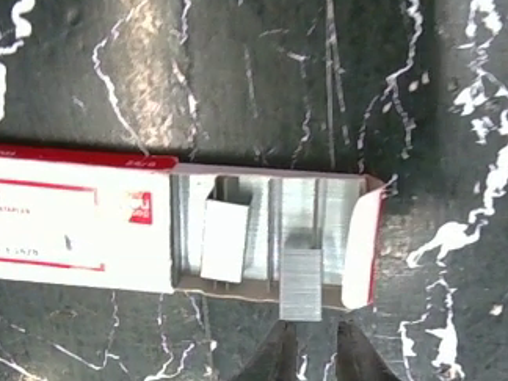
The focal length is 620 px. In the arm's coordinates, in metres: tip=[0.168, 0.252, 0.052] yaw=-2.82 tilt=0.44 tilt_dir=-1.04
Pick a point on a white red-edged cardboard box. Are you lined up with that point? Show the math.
White red-edged cardboard box: pixel (108, 220)
Where the gripper would land: (332, 270)
Gap right in the picture ≈ -0.063 m
Gap up in the picture ≈ 0.018 m
Picture right, in the arm's axes = (cos(yaw), sin(yaw)) = (cos(-2.82), sin(-2.82)) = (-0.949, -0.316)
Picture up, in the arm's axes = (-sin(yaw), cos(yaw)) = (0.316, -0.949)
Move = gap right * picture right + gap up * picture up = -0.063 * (-0.949, -0.316) + 0.018 * (0.316, -0.949) = (0.065, 0.003) m
New position = tip + move = (0.168, 0.252) + (0.065, 0.003) = (0.233, 0.255) m
Distance to move = sqrt(0.065^2 + 0.003^2) = 0.065 m
Lined up (within 0.02 m)? 0.065 >= 0.02, so no
